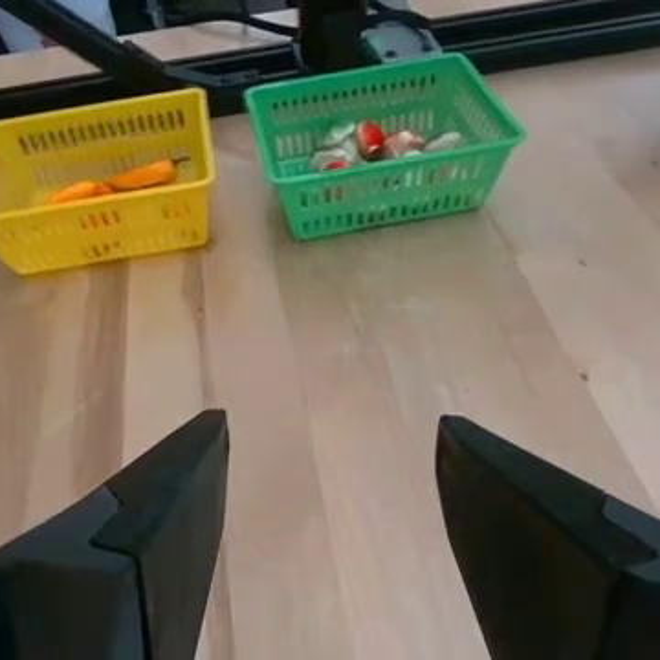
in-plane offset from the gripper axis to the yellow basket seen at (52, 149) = left: 17.5 centimeters, up: 3.0 centimeters
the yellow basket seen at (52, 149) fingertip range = 38.7 centimeters
